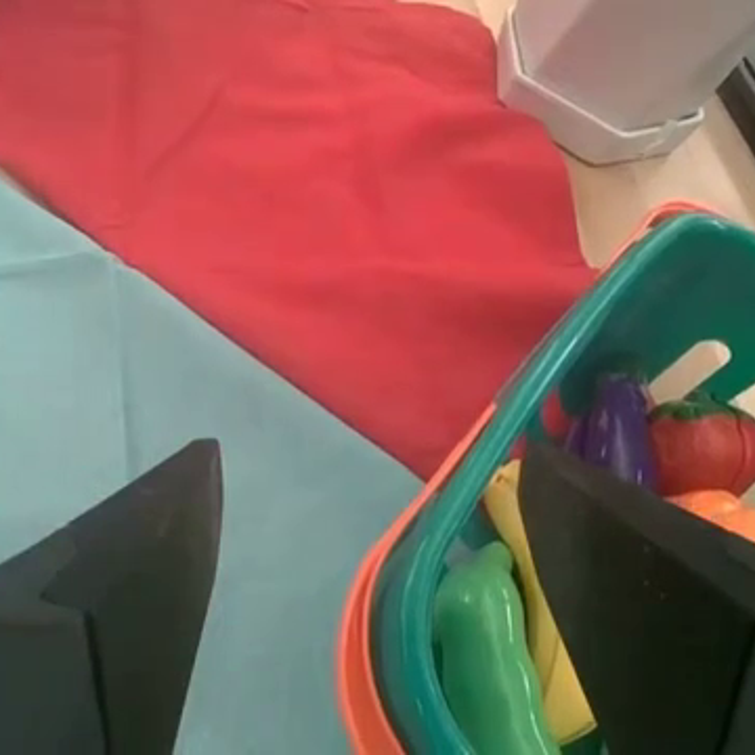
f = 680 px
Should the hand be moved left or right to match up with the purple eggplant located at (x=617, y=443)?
right
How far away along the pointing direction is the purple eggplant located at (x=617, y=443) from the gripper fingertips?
13.5 cm
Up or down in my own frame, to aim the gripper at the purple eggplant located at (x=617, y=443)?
down
